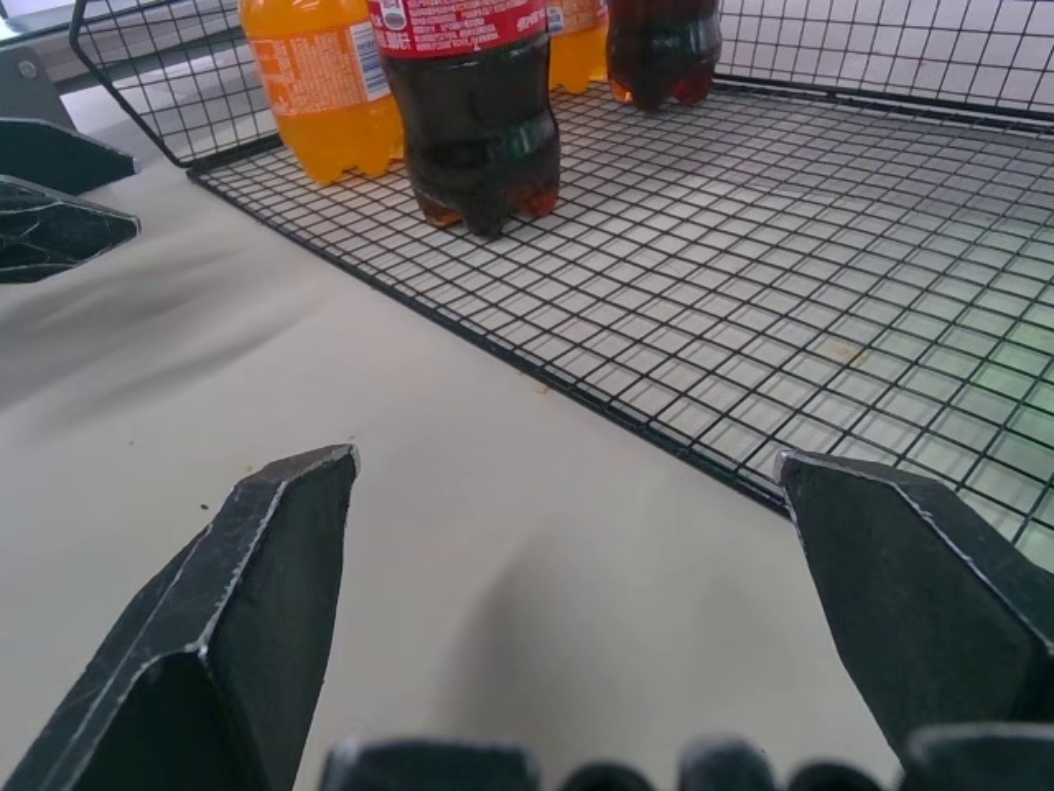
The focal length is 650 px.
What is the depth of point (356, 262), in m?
0.26
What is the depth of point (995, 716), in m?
0.06
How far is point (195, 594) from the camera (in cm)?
6.1
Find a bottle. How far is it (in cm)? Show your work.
Position in the image: (466, 61)
Edge pixels: (404, 120), (549, 105)
Span in pixels = √((549 - 404)² + (120 - 105)²) = 146 px
Physical span ≈ 5.3 cm
Depth = focal length × physical span / span in pixels = 650 × 5.3 / 146 = 23.6 cm
